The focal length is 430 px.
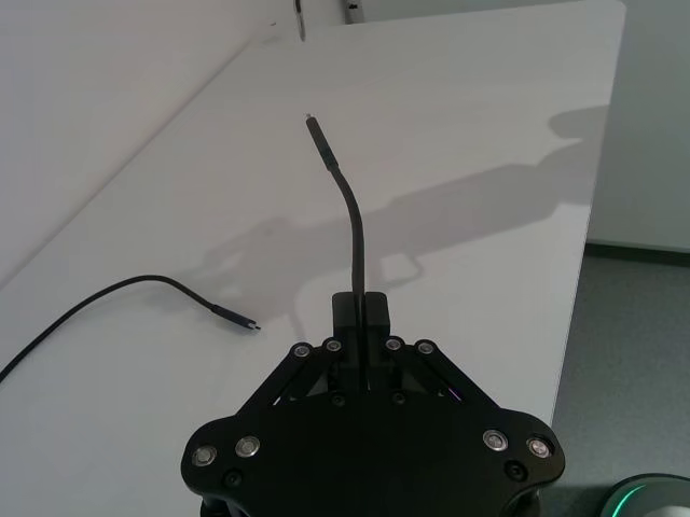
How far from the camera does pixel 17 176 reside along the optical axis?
0.437 metres

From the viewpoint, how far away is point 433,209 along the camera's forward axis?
36.7cm

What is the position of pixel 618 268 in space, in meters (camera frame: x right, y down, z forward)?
(0.858, 0.026, 1.315)

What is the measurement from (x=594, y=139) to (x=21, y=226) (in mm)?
583

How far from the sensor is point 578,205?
337 mm

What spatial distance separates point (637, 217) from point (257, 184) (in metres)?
1.188

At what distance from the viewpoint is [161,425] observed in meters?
0.290

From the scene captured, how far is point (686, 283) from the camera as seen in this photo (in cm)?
122.6

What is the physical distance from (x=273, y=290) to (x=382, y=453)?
264mm

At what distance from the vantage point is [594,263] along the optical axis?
1342 mm

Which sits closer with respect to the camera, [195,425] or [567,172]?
[195,425]

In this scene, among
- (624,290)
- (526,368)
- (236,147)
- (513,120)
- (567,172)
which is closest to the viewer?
(526,368)

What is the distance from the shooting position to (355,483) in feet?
0.300

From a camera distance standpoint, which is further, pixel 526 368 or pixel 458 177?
pixel 458 177

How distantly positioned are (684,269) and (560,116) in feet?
3.839

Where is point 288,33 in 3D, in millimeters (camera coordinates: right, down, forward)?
(-107, -437, 812)

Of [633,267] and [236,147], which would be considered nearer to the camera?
[236,147]

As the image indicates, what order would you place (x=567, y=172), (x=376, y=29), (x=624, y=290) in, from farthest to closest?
(x=624, y=290), (x=376, y=29), (x=567, y=172)

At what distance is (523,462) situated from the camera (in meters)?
0.095

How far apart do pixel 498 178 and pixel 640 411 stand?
0.970 m

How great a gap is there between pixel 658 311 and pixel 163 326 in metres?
1.342

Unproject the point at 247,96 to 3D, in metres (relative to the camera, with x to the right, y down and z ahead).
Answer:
(-0.150, -0.254, 0.655)

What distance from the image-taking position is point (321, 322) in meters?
0.318
